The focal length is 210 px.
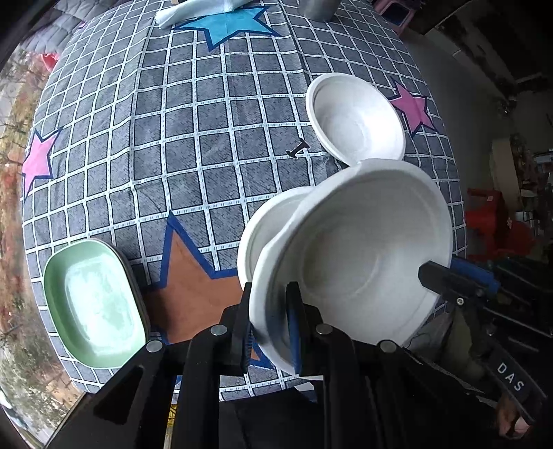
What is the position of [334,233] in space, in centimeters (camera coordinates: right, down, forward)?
(3.8, -0.1, 12.6)

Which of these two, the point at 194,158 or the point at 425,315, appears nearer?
the point at 425,315

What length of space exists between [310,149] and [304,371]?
22.2 centimetres

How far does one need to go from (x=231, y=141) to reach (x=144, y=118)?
0.12 m

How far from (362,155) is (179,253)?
0.789 ft

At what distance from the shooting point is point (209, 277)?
0.695ft

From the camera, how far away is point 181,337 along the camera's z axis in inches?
8.07

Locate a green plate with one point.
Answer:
[93, 304]

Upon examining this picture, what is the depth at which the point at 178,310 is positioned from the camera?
20.5 centimetres

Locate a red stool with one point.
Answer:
(498, 227)

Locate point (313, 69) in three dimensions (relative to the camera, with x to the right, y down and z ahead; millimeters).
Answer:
(59, -233, 228)

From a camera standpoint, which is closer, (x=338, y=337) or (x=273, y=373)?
(x=338, y=337)

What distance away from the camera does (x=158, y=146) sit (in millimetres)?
198

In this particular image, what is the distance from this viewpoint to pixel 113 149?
0.619 ft

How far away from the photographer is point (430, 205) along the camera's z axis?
0.311ft

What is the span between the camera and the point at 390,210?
4.40 inches

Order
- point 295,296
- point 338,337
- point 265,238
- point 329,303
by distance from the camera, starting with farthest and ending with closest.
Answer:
point 265,238, point 329,303, point 295,296, point 338,337

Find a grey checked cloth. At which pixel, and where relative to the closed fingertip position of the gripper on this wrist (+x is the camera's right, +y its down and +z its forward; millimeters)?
[194,137], offset (-85, -142, 75)

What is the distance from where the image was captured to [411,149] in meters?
0.26

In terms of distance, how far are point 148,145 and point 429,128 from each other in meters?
0.43
